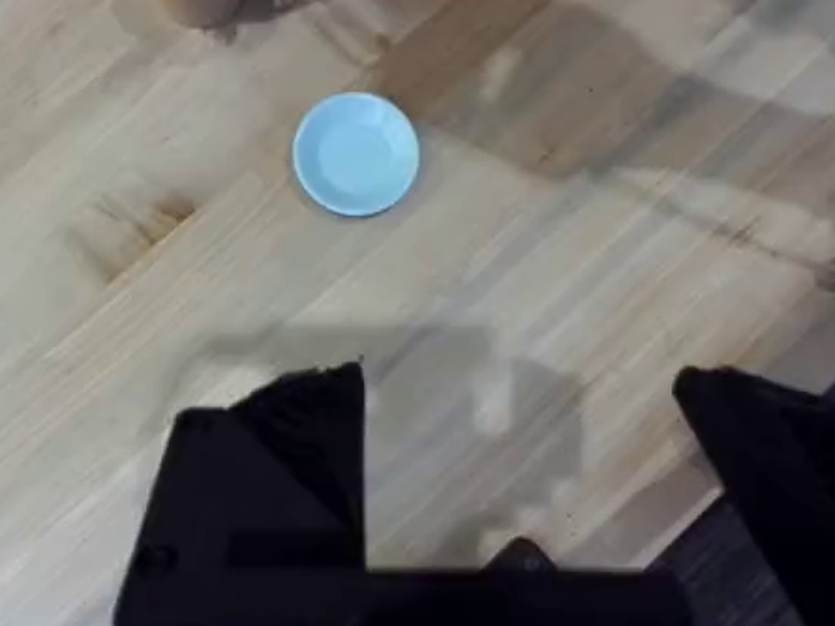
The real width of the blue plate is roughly 8 cm.
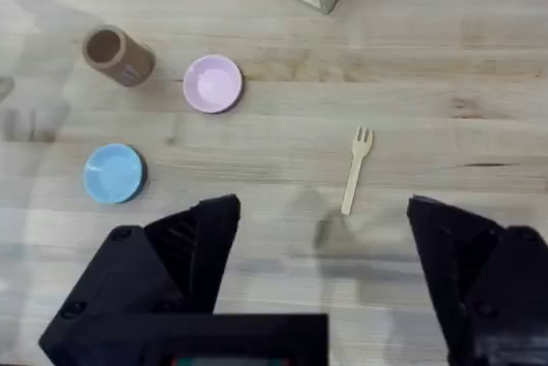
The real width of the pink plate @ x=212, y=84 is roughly 8 cm.
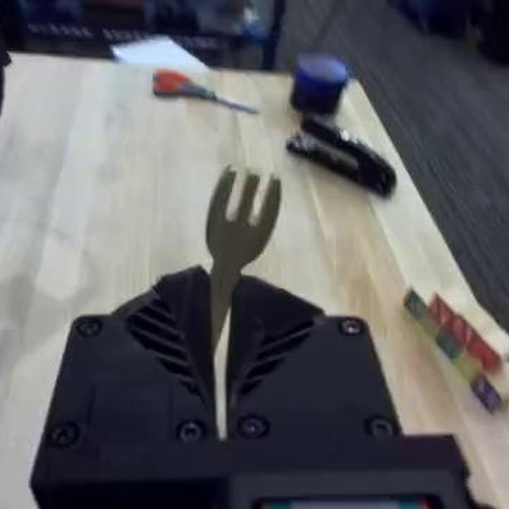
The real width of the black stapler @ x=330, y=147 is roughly 6 cm.
